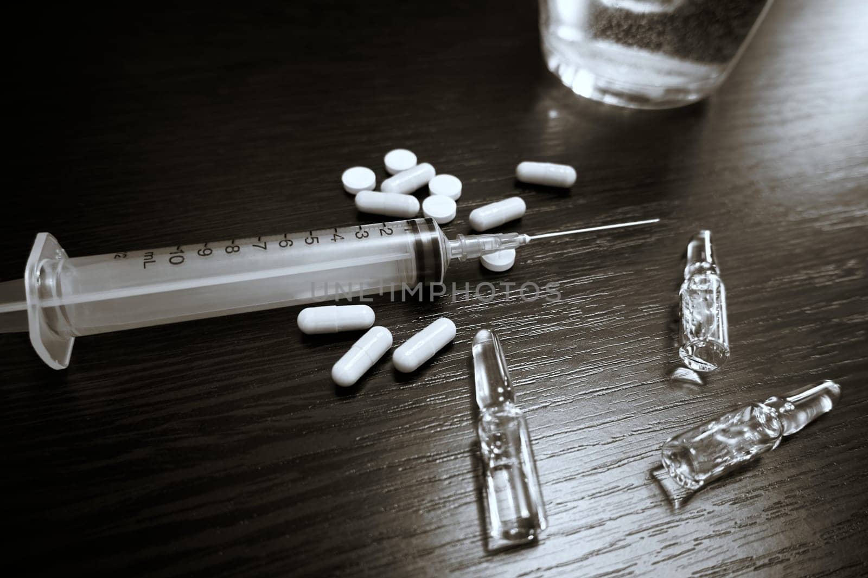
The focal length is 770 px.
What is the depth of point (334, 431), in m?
0.15
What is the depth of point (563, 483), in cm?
14.3
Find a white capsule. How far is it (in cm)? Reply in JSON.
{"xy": [335, 319], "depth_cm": 16.1}
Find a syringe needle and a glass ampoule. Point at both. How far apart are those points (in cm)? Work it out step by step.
Syringe needle: at (594, 228), depth ≈ 19.1 cm
Glass ampoule: at (504, 452), depth ≈ 14.3 cm
Gap in the image plane ≈ 5.3 cm
Depth gap = 19.1 - 14.3 = 4.8 cm
Straight-line distance = √(gap in the image plane² + depth gap²) = √(5.3² + 4.8²) = 7.2 cm
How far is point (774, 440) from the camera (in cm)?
14.7
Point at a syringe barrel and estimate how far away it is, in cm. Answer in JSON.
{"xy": [237, 274], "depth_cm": 16.4}
